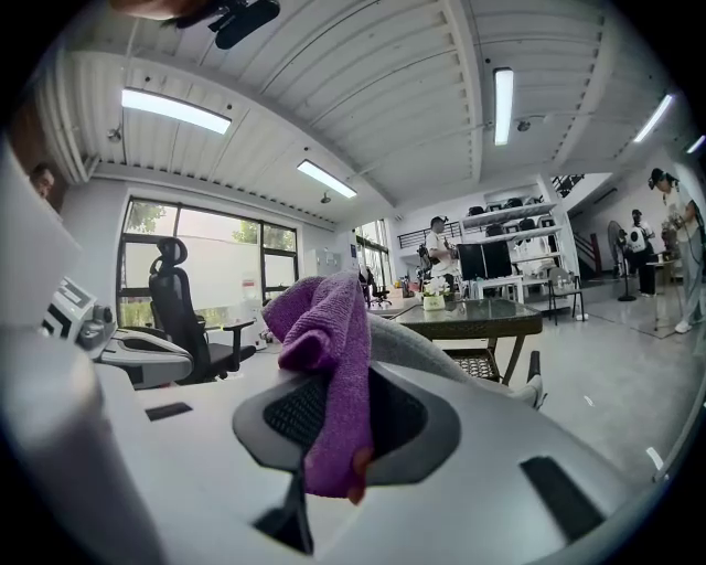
3D dist the spot at pixel (351, 190) to the spot at pixel (332, 177): 1.6 feet
how much farther the spot at pixel (324, 243) is than the spot at pixel (351, 190): 6.2 feet
the spot at pixel (332, 177) distance to camera: 7.6 feet
which farther the spot at pixel (285, 223) vs the spot at pixel (221, 196): The spot at pixel (285, 223)
the spot at pixel (413, 216) z-depth: 20.3 feet
distance the spot at pixel (324, 243) to the spot at pixel (378, 179): 7.5 feet
lens-to-spot at pixel (378, 179) distance: 9.8 feet
3D dist the spot at pixel (413, 216) to the spot at pixel (285, 223): 15.8 feet
